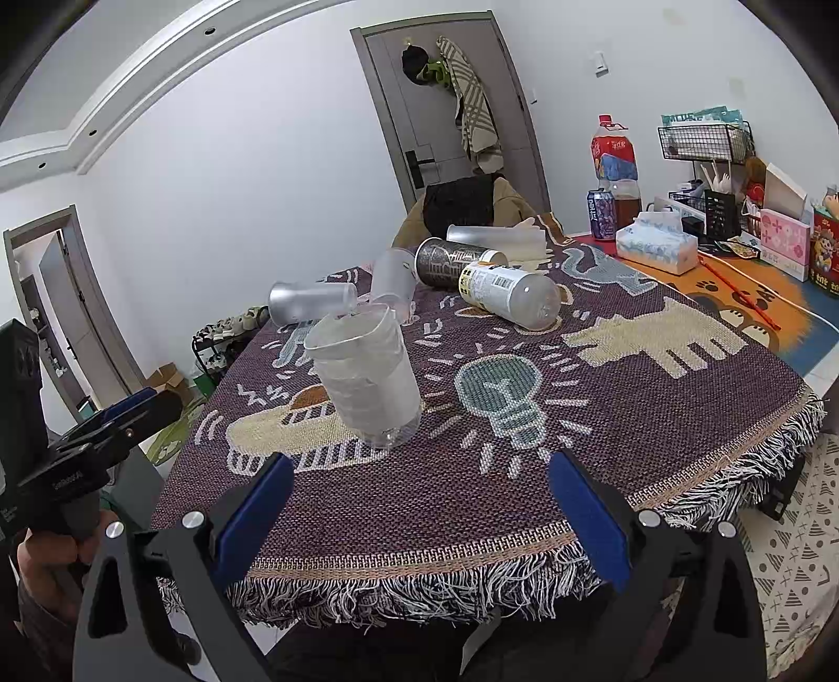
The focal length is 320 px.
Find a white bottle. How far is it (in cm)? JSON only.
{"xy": [519, 297], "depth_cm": 33.1}
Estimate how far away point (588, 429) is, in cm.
21.3
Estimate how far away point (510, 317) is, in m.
0.351
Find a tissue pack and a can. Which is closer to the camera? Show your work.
Tissue pack: pixel (656, 242), depth ≈ 39.7 cm
Can: pixel (441, 261), depth ≈ 48.7 cm
Depths: 39.7 < 48.7
Answer: tissue pack
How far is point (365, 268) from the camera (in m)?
0.698
